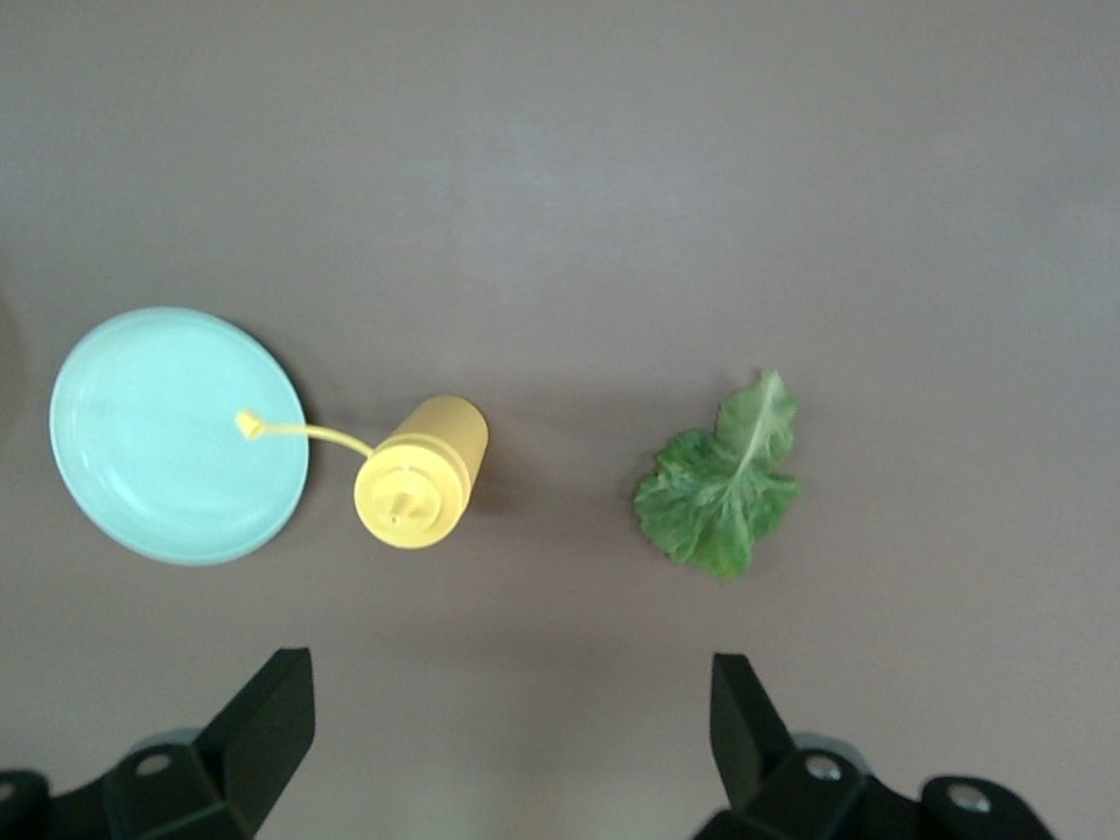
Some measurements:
<question>Would a leftward swipe starting at the yellow bottle @ <413, 485>, as seen by the camera, head toward the lettuce leaf?</question>
<answer>No.</answer>
<question>Suppose the image is rotated so its right edge becomes the top edge. Would the yellow bottle @ <413, 485> be below or above the lettuce leaf?</question>
<answer>Below.</answer>
